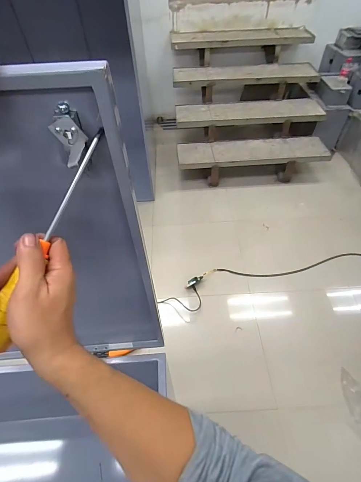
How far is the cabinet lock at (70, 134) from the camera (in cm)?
28.8
